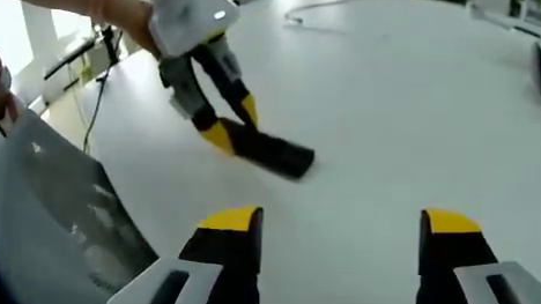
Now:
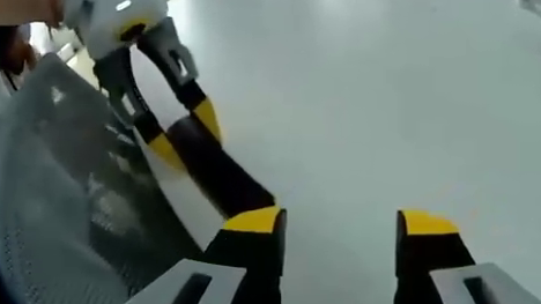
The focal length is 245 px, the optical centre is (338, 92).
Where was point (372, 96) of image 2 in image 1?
[331, 130]
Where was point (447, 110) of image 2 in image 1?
[406, 131]
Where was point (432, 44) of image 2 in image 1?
[387, 70]
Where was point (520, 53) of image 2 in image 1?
[476, 63]
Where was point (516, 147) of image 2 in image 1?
[479, 154]
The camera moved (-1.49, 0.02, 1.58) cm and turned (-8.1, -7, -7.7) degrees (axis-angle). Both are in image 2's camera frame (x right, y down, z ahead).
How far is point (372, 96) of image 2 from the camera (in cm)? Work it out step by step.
Same point in image 1: (331, 130)
Lens distortion: small
Without the rotation = (331, 130) rotated by (8.1, 7, 7.7) degrees = (358, 96)
Parallax in x = 358 - 372 = -14 px
Pixels from centre = 358 - 338 = 20 px
Depth = (focal length * move right - pixels from centre * move ahead) / parallax = (245 * (-1.49) - 20 * 1.58) / (-14) = (-365.05 - 31.6) / (-14) = -396.65 / (-14) = 28.3 cm
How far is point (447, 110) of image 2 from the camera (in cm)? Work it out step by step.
Same point in image 1: (406, 131)
Lens distortion: too large to triangulate
Depth ~ 26.6 cm
